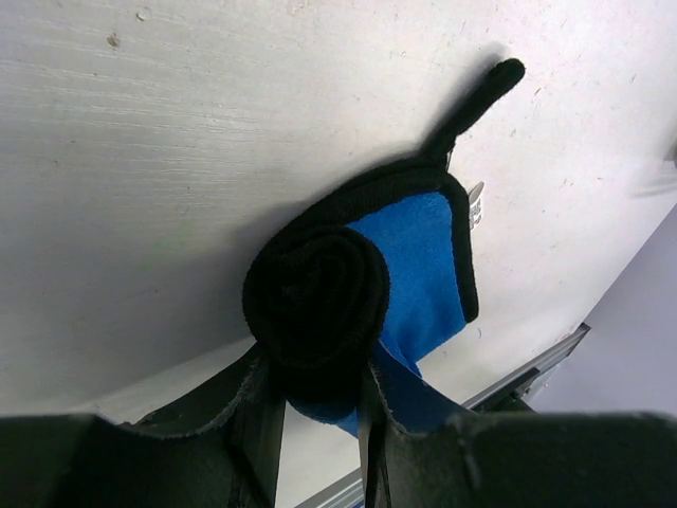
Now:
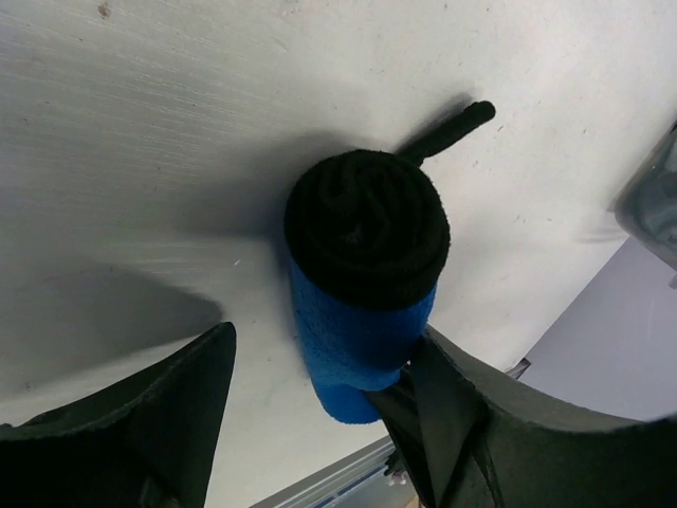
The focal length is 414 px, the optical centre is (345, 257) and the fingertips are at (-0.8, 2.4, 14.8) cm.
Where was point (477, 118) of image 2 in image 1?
[507, 83]
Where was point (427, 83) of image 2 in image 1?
[453, 56]
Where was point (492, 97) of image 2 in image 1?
[523, 57]
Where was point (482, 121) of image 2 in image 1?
[512, 85]
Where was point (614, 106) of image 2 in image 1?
[666, 44]
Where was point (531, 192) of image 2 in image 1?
[577, 152]
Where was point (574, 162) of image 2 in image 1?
[623, 113]
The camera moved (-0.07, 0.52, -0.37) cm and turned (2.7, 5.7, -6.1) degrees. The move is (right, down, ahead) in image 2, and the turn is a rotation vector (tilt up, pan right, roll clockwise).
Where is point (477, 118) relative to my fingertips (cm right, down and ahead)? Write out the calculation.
In image 1: (507, 83)
Lens distortion: small
Without the rotation = (507, 83) rotated by (-2.7, -5.7, 6.1) degrees = (474, 126)
Shift in y = 126 - 118 = 8 px, too small to triangulate
Depth ~ 16.0 cm
Right of the camera = (x - centre x) * depth / focal length = (477 - 345) * 16.0 / 414 = 5.1 cm
Down from the camera = (y - centre y) * depth / focal length = (118 - 257) * 16.0 / 414 = -5.4 cm
From the fingertips = (right, down, depth) - fingertips = (5.1, -5.4, 16.0) - (-0.8, 2.4, 14.8) = (5.9, -7.8, 1.2) cm
Would closing now pinch that exact spot? no
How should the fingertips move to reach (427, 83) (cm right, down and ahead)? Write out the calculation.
In image 1: (453, 56)
Lens distortion: small
Without the rotation = (453, 56) rotated by (-2.7, -5.7, 6.1) degrees = (427, 94)
Shift in y = 94 - 83 = 11 px
Pixels from centre = 94 - 257 = -163 px
Depth = (focal length * move down - pixels from centre * move ahead) / shift = (414 * 0.52 - (-163) * (-0.37)) / 11 = (215.28 - 60.31) / 11 = 154.97 / 11 = 14.1 cm
Right of the camera = (x - centre x) * depth / focal length = (427 - 345) * 14.1 / 414 = 2.8 cm
Down from the camera = (y - centre y) * depth / focal length = (83 - 257) * 14.1 / 414 = -5.9 cm
From the fingertips = (right, down, depth) - fingertips = (2.8, -5.9, 14.1) - (-0.8, 2.4, 14.8) = (3.6, -8.3, -0.7) cm
Would closing now pinch that exact spot? no
